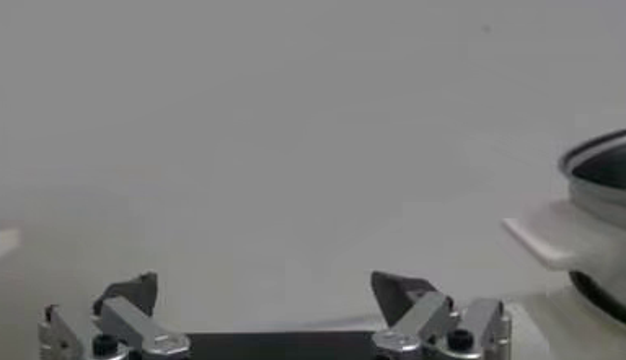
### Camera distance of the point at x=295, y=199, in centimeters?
66.8 cm.

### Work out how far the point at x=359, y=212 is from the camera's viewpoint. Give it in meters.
0.670 m.

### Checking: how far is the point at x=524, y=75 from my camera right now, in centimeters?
63.6 cm.

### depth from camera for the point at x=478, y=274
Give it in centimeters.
68.3 cm.

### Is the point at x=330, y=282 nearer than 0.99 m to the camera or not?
Yes.

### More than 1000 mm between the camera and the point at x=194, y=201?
No.

